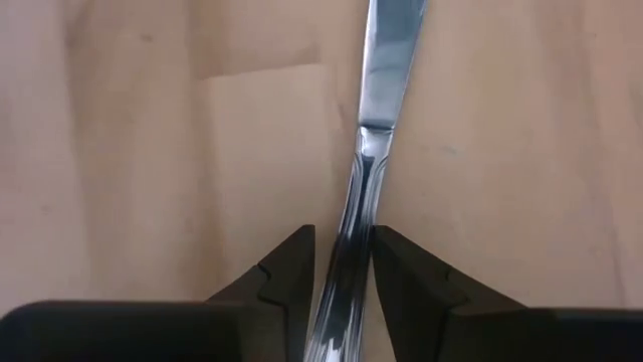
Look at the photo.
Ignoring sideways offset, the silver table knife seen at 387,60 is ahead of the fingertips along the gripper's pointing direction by 24 mm.
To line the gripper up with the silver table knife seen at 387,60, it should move 13 mm to the right and 56 mm up.
